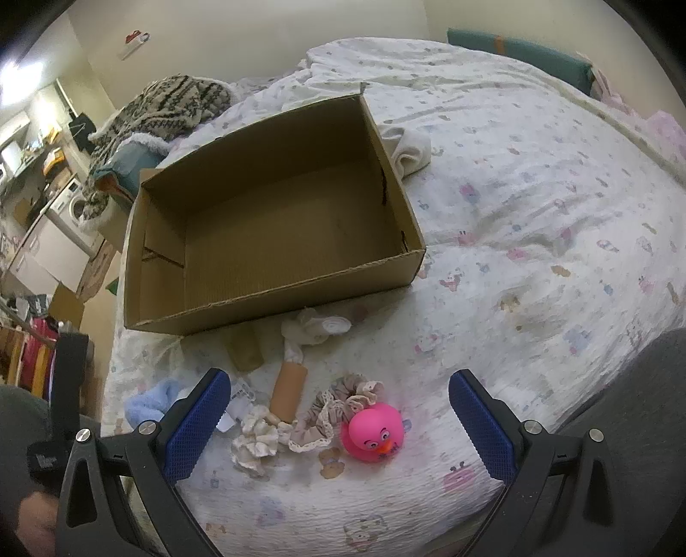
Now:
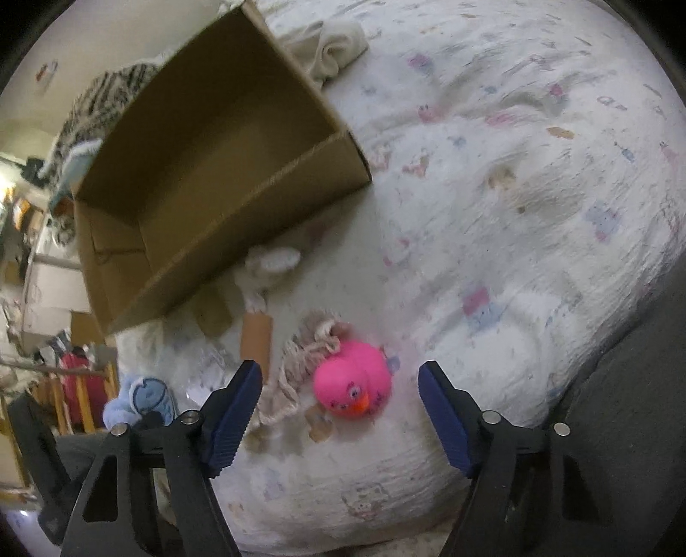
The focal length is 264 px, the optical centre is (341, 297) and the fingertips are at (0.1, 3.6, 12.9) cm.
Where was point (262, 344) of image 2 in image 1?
[295, 390]
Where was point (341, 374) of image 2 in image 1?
[376, 421]
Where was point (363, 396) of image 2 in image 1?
[389, 440]
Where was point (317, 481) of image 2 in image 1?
[321, 511]
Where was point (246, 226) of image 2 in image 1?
[310, 292]
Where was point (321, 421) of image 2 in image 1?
[334, 462]
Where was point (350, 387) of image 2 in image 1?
[383, 431]
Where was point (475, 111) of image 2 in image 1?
[501, 244]
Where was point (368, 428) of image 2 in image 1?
[378, 471]
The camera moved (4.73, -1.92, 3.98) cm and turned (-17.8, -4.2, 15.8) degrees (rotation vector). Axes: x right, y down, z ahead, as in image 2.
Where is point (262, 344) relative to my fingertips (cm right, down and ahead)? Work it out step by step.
Same point in image 1: (295, 390)
Lens distortion: small
With the camera's turn undone = (295, 390) rotated by (17.8, 4.2, -15.8) degrees = (331, 311)
Parallax in x = 331 - 262 = 69 px
Pixels from centre = 331 - 341 = -10 px
Depth = (focal length × move right - pixels from centre × move ahead) / parallax = (264 × 4.73 - (-10) × 3.98) / 69 = (1248.72 - (-39.8)) / 69 = 1288.52 / 69 = 18.7 cm
Right of the camera ≈ -5.8 cm
Down from the camera ≈ 3.5 cm
Offset = (right, down, depth) - fingertips = (-5.8, 3.5, 18.7) - (0.1, 3.6, 12.9) = (-5.9, -0.1, 5.8) cm
If I closed now, would that point be between the fingertips? no
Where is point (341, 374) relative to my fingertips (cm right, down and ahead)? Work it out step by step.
Same point in image 1: (376, 421)
Lens distortion: too large to triangulate
Depth ≈ 12.3 cm
Right of the camera = (x - centre x) × depth / focal length = (341 - 341) × 12.3 / 264 = 0.0 cm
Down from the camera = (y - centre y) × depth / focal length = (374 - 297) × 12.3 / 264 = 3.6 cm
Offset = (right, down, depth) - fingertips = (0.0, 3.6, 12.3) - (0.1, 3.6, 12.9) = (-0.1, 0.0, -0.6) cm
If I closed now, would that point be between the fingertips? yes
